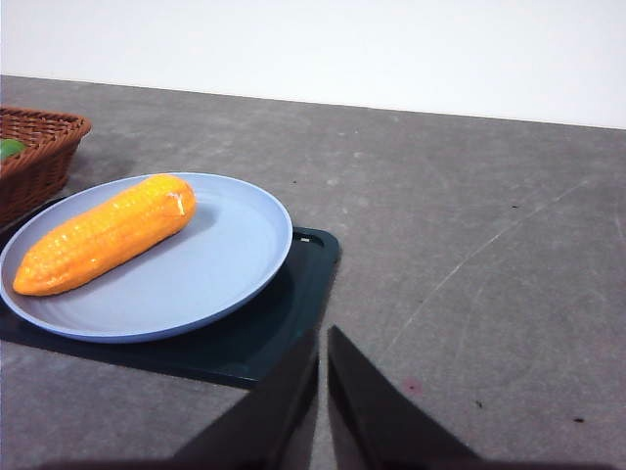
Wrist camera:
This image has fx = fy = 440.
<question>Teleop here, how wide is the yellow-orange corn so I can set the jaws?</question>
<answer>It's about 43 mm across.</answer>
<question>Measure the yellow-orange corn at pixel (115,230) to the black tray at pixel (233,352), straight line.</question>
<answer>Close to 123 mm.</answer>
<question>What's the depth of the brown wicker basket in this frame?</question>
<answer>The camera is 377 mm from the brown wicker basket.</answer>
